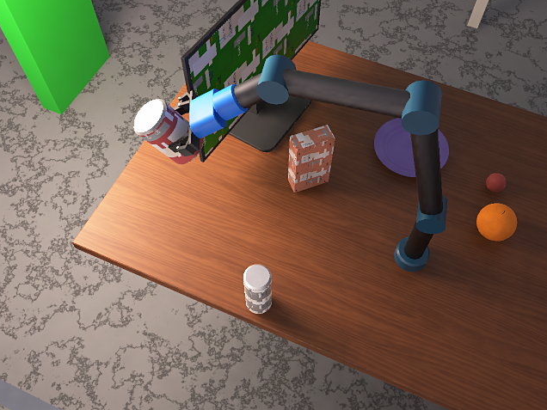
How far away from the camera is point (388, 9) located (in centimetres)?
250.5

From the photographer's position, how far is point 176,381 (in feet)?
5.470

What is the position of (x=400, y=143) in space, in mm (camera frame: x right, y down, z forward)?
(309, -151, 1362)

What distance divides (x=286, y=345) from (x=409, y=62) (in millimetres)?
1311

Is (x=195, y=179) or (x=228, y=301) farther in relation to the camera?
(x=195, y=179)

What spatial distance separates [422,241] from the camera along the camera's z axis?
1097mm

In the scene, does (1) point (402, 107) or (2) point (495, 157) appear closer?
(1) point (402, 107)

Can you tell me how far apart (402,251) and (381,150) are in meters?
0.280

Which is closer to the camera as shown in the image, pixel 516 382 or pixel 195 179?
pixel 516 382

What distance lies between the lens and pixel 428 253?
117.5 cm

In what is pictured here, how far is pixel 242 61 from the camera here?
116.5 cm

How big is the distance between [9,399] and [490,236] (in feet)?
3.192

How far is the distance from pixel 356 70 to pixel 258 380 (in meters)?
0.939

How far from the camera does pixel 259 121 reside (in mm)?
1387

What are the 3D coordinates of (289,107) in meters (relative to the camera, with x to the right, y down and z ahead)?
(0.040, -0.247, 1.412)

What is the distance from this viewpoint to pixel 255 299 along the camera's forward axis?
1071mm

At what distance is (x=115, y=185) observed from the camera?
1.303 m
